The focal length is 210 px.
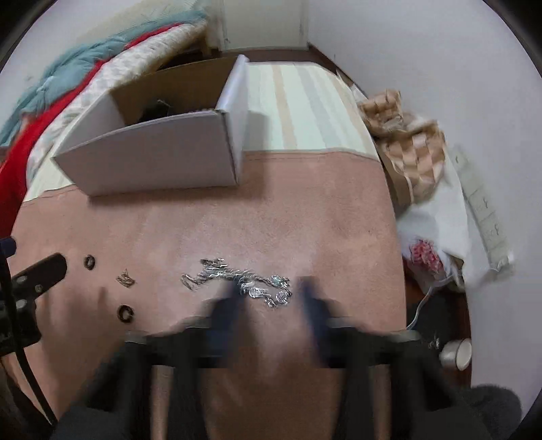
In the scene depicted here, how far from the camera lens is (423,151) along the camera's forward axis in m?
0.476

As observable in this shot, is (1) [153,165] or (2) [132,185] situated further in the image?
(2) [132,185]

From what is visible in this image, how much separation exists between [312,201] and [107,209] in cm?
19.0

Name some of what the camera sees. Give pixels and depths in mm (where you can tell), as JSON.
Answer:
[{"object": "small gold earring", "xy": [125, 279], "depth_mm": 128}, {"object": "silver chain", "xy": [244, 283]}, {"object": "power strip", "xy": [480, 210]}]

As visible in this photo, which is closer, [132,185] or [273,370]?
[273,370]

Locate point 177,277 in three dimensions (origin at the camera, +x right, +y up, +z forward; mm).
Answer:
(-63, -33, 130)

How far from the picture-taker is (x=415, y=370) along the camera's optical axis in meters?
0.046

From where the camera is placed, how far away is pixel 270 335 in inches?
4.53

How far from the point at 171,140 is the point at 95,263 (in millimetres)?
124

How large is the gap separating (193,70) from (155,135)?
11.9 cm

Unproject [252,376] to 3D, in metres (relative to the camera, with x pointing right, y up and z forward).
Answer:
(-0.010, -0.089, 0.103)

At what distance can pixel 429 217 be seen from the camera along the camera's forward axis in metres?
0.457

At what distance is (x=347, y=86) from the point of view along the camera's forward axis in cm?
25.1

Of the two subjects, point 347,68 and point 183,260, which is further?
point 347,68

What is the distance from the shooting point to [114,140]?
106 mm

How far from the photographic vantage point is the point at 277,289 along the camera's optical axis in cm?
12.8

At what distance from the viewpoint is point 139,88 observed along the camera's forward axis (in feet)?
0.547

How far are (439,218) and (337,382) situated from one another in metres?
0.563
